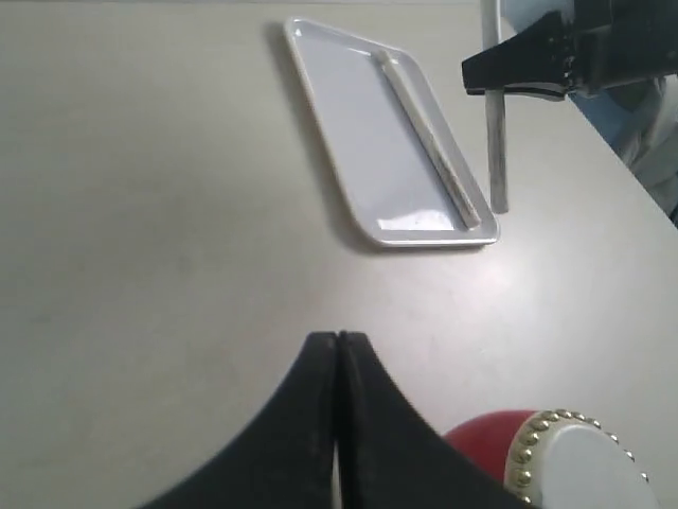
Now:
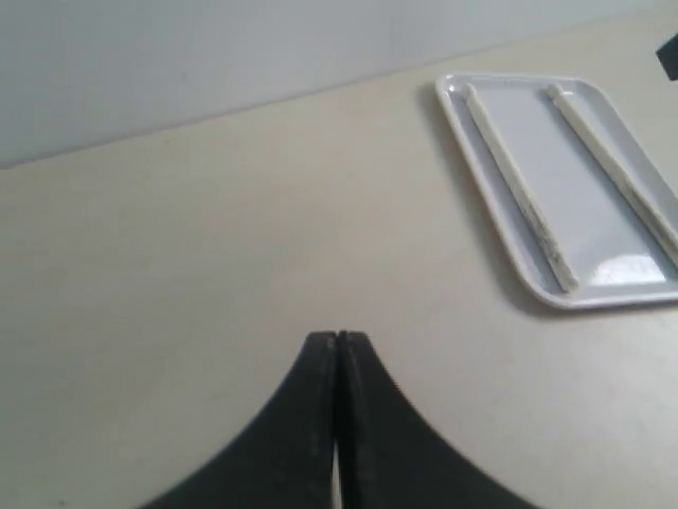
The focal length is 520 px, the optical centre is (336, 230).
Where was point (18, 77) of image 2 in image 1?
out of view
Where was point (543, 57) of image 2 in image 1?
[375, 24]
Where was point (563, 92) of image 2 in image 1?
[390, 60]
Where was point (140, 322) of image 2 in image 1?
out of view
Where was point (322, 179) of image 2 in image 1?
[167, 96]
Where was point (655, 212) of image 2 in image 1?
[452, 175]
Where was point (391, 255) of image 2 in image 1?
[238, 184]
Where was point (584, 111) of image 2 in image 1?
[405, 81]
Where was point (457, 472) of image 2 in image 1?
on the gripper
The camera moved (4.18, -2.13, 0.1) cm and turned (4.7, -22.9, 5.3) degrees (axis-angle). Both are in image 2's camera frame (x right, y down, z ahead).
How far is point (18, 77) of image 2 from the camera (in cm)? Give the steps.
Same point in image 1: out of view, so can't triangulate
Estimated depth ~ 33.0 cm
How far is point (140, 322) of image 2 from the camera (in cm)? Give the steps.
Same point in image 1: out of view, so can't triangulate
Estimated depth ~ 32.4 cm
